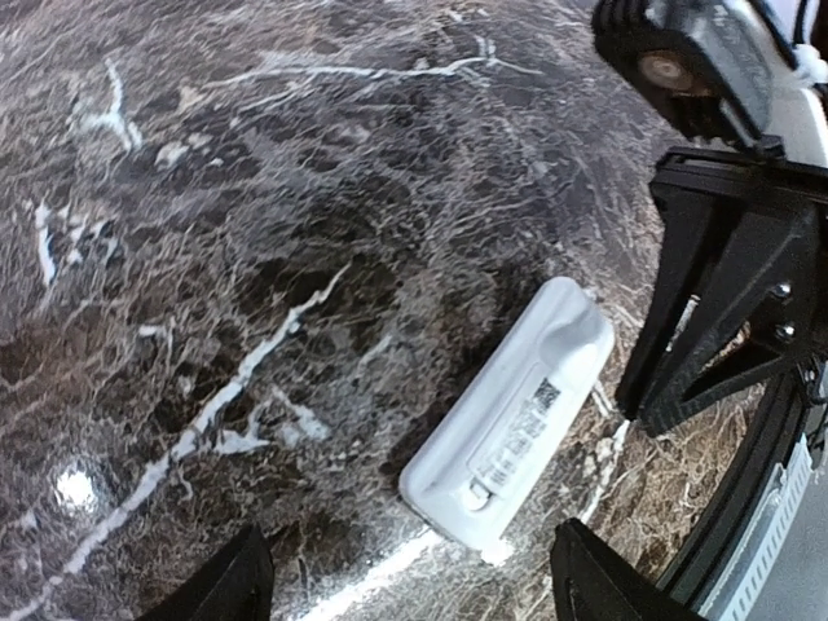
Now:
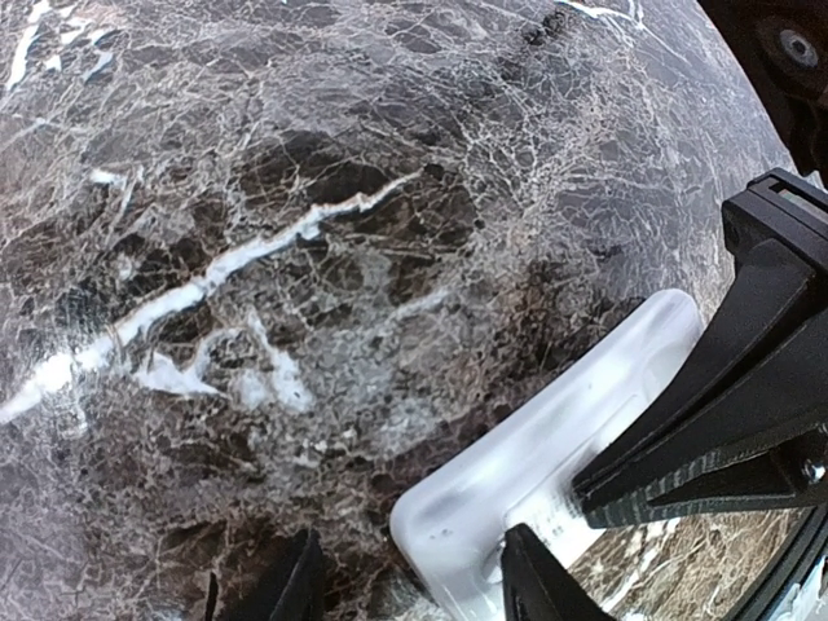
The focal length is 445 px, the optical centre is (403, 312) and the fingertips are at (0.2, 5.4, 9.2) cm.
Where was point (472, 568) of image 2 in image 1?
[460, 504]
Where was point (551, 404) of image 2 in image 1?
[481, 386]
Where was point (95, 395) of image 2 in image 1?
[192, 469]
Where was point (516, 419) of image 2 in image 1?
[461, 402]
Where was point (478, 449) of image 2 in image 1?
[441, 428]
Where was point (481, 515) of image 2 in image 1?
[455, 467]
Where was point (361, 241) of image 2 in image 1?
[327, 322]
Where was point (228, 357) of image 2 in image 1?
[269, 419]
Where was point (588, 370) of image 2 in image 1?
[501, 356]
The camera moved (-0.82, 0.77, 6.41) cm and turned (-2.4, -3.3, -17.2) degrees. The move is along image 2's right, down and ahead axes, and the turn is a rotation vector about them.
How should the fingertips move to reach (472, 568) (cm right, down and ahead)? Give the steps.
Match in image 1: (460, 504)
Lens distortion: too large to triangulate
Depth ≈ 9.3 cm
Right of the camera ≈ 1.7 cm
Down from the camera ≈ 6.1 cm
From the fingertips = (right, down, depth) - fingertips = (1.7, 6.1, 9.3) - (0.2, 5.4, 9.2) = (1.5, 0.7, 0.1) cm
Between the fingers? yes
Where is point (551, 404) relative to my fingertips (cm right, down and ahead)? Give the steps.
Match in image 1: (481, 386)
Lens distortion: too large to triangulate
Depth ≈ 11.4 cm
Right of the camera ≈ 4.0 cm
Down from the camera ≈ 2.5 cm
From the fingertips = (right, down, depth) - fingertips = (4.0, 2.5, 11.4) - (0.2, 5.4, 9.2) = (3.8, -2.9, 2.2) cm
Between the fingers? no
